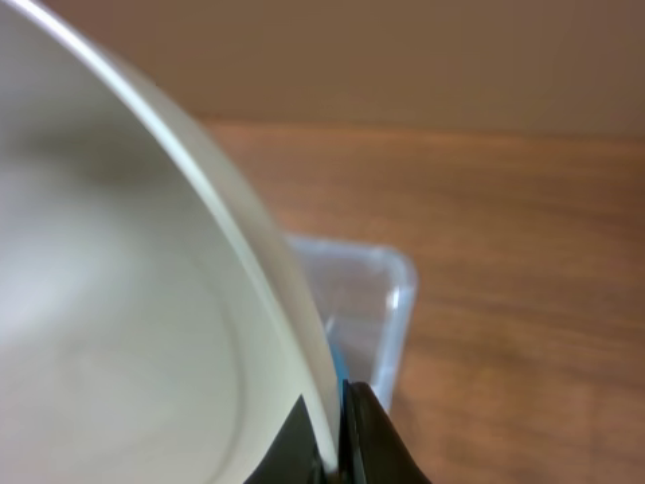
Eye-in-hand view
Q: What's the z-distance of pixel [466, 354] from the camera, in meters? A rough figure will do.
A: 0.40 m.
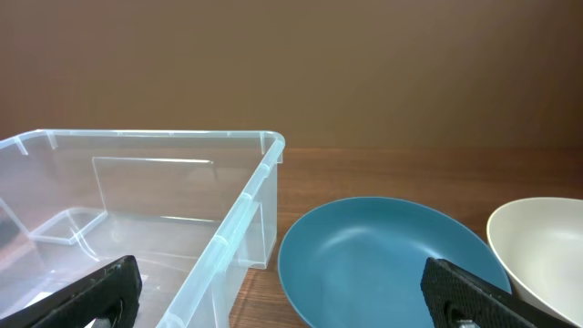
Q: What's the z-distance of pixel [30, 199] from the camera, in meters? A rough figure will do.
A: 0.42 m.
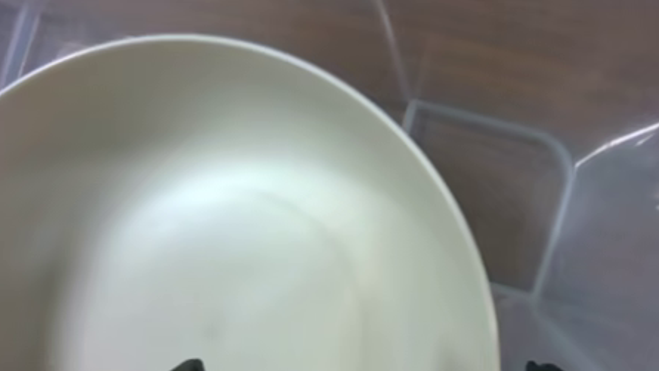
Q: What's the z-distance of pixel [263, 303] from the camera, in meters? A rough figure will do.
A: 0.19 m.
